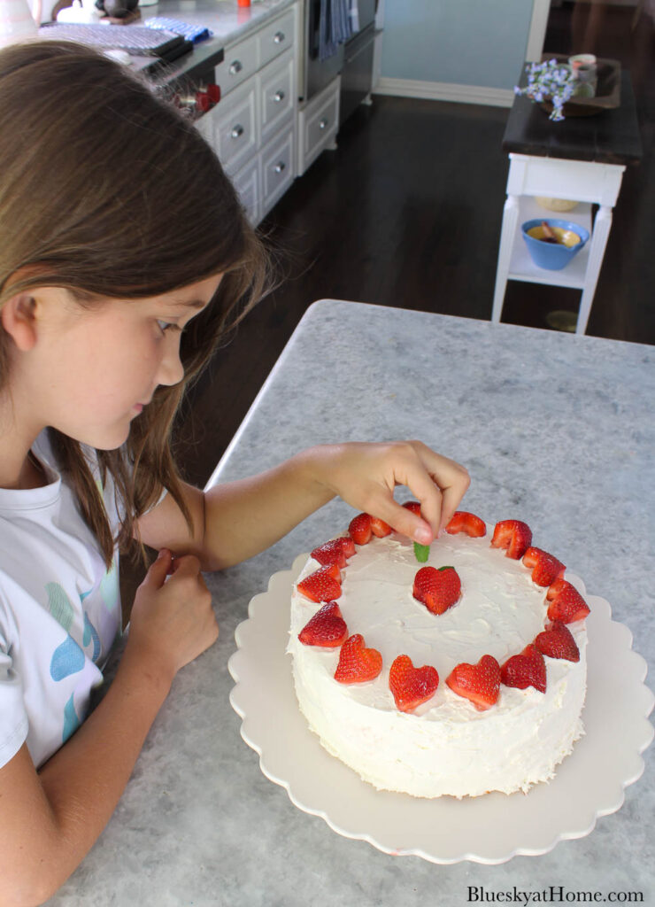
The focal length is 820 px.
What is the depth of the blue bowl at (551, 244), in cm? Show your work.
Opposite edges: (522, 237), (588, 237)
Actual size ≈ 21.9 cm
Apparent size = 588 − 522 = 66 px
Depth = focal length × actual size ÷ apparent size = 820 × 21.9 ÷ 66 = 272.1 cm
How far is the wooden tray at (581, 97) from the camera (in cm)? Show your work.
Opposite edges: (543, 60), (617, 61)
Actual size ≈ 24.0 cm
Apparent size = √((617 − 543)² + (61 − 60)²) = 74 px
Depth = focal length × actual size ÷ apparent size = 820 × 24.0 ÷ 74 = 265.9 cm
